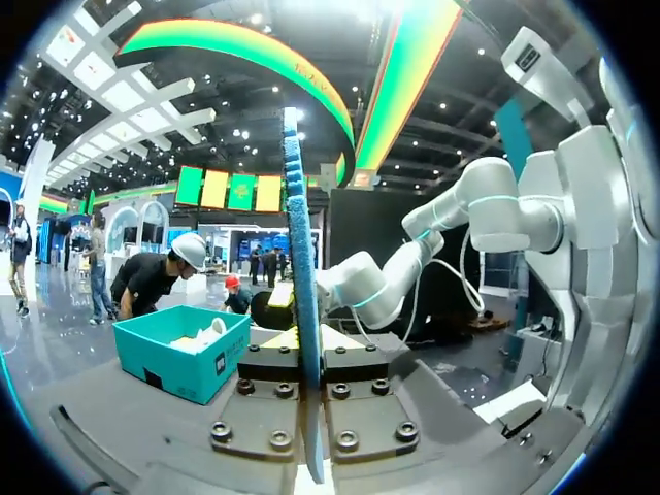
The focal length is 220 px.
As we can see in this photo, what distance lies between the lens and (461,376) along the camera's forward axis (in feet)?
4.929

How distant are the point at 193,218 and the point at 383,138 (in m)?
6.354

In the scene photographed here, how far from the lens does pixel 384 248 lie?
221.0 cm

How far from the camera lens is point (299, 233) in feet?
0.262

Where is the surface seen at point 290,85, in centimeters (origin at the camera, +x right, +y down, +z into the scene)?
(-66.2, -328.6, 351.1)

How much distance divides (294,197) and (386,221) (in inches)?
89.42

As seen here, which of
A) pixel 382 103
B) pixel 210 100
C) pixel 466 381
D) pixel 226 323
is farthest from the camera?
pixel 210 100

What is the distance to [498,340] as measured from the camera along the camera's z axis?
2059 mm

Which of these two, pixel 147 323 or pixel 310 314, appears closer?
pixel 310 314

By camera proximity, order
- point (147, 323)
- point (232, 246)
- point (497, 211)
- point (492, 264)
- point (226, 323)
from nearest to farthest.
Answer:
point (497, 211), point (147, 323), point (226, 323), point (492, 264), point (232, 246)

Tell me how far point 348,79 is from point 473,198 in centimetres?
499.4

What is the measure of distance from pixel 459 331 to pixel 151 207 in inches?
313.62

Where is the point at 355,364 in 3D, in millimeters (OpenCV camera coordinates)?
(12, 44, 72)

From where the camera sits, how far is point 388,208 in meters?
2.244

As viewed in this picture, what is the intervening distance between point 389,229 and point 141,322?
2.198m

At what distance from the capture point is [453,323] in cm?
241.8

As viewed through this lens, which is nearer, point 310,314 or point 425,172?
point 310,314

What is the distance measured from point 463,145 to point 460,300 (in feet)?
17.413

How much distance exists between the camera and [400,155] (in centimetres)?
616.0

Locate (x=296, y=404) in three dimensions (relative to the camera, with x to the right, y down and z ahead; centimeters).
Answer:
(-0.9, 5.3, 5.9)

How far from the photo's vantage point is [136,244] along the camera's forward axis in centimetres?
452.9

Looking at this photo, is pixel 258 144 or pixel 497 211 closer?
pixel 497 211

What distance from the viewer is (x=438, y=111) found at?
163.53 inches
